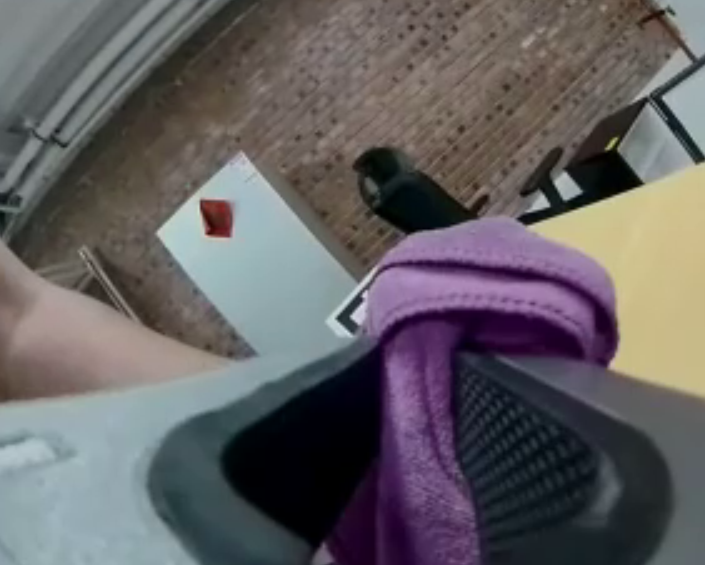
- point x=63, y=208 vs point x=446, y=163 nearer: point x=446, y=163
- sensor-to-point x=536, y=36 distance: 166 centimeters
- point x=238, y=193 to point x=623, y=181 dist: 160 centimeters
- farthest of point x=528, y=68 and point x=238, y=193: point x=528, y=68
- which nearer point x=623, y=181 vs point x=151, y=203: point x=623, y=181
